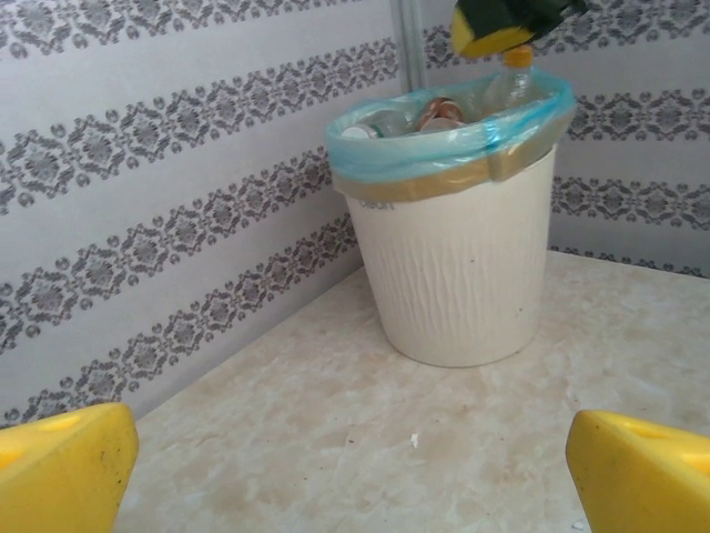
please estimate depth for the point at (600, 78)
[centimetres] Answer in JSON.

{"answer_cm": 63.9}

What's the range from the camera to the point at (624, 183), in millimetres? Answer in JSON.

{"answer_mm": 684}

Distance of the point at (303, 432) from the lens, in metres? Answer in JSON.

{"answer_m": 0.509}

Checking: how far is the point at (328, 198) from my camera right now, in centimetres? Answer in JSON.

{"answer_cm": 76.9}

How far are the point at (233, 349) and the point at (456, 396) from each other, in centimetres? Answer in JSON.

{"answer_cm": 35.4}

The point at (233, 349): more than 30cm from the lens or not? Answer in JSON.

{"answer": true}

